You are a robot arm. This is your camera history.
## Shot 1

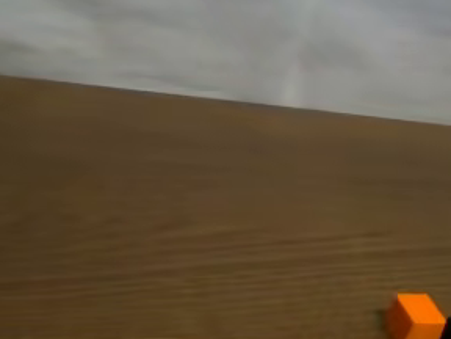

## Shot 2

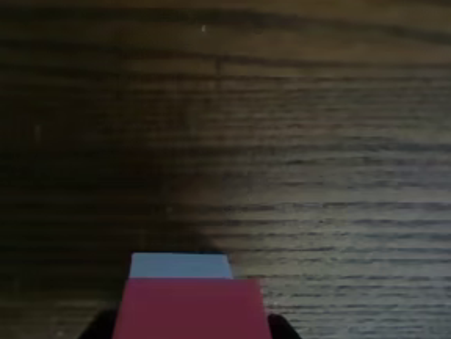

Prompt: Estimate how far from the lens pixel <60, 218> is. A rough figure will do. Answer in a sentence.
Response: I'd estimate 133mm.

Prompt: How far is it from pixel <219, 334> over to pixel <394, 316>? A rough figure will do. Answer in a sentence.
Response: It's about 87mm.

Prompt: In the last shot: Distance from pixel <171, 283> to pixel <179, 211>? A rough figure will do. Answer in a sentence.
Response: That's roughly 43mm.

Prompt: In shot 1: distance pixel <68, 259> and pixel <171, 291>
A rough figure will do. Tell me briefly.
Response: 77mm or so.

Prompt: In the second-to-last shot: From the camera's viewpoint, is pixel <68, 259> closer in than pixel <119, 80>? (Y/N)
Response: Y

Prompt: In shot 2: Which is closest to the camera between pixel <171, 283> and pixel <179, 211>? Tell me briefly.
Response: Closer: pixel <171, 283>

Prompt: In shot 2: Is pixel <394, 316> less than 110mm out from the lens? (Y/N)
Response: N

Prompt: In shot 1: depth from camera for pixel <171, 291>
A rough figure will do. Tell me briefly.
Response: Around 352mm.

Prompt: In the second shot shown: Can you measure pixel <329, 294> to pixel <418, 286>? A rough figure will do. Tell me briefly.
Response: 26mm or so.

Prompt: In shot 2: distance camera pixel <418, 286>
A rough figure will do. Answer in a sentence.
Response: The depth is 150mm.

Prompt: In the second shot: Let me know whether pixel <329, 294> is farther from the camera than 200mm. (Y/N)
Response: N

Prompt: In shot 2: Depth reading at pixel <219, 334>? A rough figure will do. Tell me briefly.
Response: Maybe 80mm.

